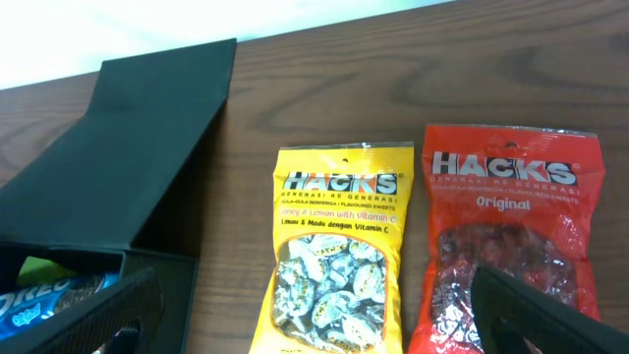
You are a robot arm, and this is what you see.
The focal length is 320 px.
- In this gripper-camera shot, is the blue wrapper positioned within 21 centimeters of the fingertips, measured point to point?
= No.
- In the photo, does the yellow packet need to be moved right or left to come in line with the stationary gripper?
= left
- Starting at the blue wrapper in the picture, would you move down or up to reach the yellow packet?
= up
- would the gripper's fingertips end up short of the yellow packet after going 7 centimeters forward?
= Yes.
